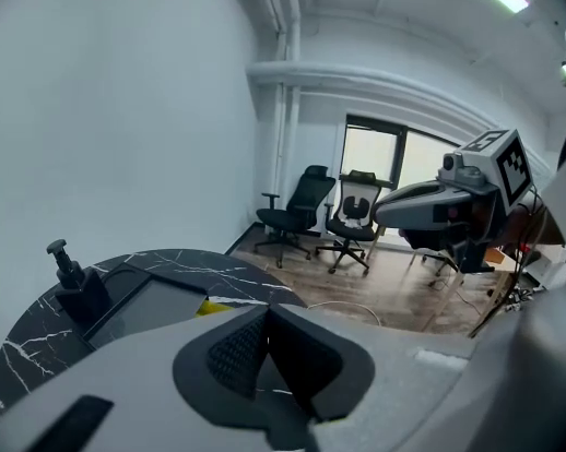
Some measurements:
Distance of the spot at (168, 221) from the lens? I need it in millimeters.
Looks like 795 millimeters.
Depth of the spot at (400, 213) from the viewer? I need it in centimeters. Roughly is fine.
Close to 15 centimeters.
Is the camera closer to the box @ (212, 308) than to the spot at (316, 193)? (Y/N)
Y
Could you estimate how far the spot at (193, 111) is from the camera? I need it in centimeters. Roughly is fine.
The spot at (193, 111) sits about 80 centimeters away.
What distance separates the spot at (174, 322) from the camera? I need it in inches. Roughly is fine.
About 9 inches.
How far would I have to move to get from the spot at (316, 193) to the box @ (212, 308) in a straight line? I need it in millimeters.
Around 1696 millimeters, point to point.
